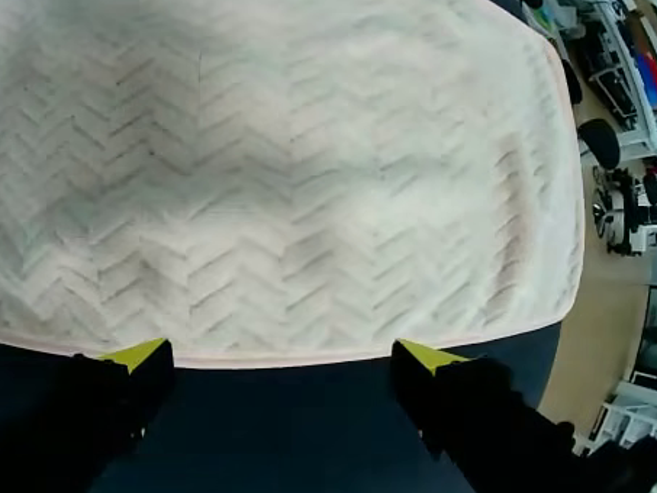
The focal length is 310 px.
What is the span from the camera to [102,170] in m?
0.130

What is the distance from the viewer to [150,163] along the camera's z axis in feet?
0.456

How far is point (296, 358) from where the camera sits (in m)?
0.165

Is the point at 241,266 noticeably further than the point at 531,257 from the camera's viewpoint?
No

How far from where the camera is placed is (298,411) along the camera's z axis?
6.59 inches

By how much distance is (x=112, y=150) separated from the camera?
13.2 cm

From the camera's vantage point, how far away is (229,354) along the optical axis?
154 mm

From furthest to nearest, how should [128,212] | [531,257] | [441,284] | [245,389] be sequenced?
1. [531,257]
2. [441,284]
3. [245,389]
4. [128,212]

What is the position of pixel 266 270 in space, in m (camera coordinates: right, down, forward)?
(-0.033, 0.013, 0.159)

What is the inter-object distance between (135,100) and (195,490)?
0.258m

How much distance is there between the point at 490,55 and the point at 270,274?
0.267 metres

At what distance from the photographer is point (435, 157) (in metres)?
0.190

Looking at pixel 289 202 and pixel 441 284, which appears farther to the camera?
pixel 441 284

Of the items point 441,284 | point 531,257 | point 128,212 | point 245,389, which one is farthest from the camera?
point 531,257

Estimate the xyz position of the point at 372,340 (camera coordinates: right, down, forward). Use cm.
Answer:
(2.7, 5.6, 17.8)

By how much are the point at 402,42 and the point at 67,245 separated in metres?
0.258

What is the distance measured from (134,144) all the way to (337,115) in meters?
0.118

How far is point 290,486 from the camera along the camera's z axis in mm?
167

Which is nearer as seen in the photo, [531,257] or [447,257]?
[447,257]

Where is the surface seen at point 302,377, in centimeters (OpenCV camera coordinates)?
(-1.4, 7.7, 16.8)

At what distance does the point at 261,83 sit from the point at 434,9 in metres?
0.176

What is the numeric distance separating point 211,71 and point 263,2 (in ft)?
0.226

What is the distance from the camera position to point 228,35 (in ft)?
0.488
